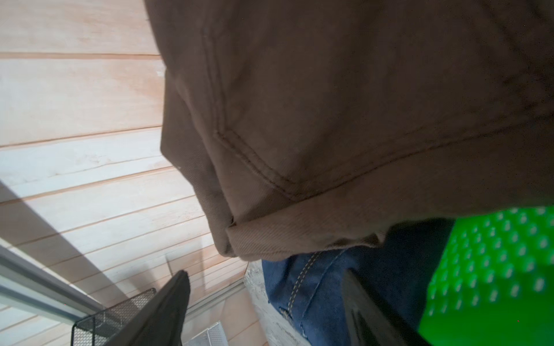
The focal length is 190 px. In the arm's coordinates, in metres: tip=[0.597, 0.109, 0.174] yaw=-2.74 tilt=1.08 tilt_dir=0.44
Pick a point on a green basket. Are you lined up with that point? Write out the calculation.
Green basket: at (491, 287)
Where the gripper would land if lowered straight down: (297, 260)
Gap right in the image ~ 0.054 m
Gap up in the image ~ 0.012 m (measured in the arm's xy plane; from this camera angle, the point appears below the landing spot)
Image right, in the arm's axes = (cos(yaw), sin(yaw)) = (cos(-2.74), sin(-2.74)) = (-0.920, -0.391)
Image up, in the arm's axes = (-sin(yaw), cos(yaw)) = (0.391, -0.920)
Move = gap right * image right + gap up * image up = 0.054 * (-0.920, -0.391) + 0.012 * (0.391, -0.920) = (-0.045, -0.032) m
Goal = tip + move = (0.597, 0.109) + (-0.045, -0.032) = (0.552, 0.077) m
Length of the move = sqrt((-0.045)**2 + (-0.032)**2) = 0.055 m
Lined up (within 0.02 m)? 0.055 >= 0.02, so no
